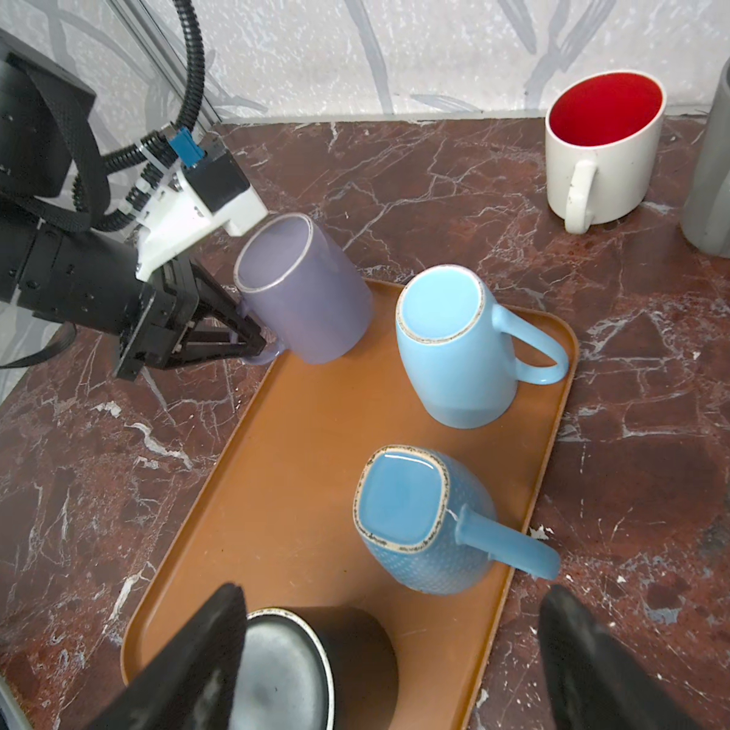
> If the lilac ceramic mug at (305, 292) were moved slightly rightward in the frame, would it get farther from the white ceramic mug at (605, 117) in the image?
no
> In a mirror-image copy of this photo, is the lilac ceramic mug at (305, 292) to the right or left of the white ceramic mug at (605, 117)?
right
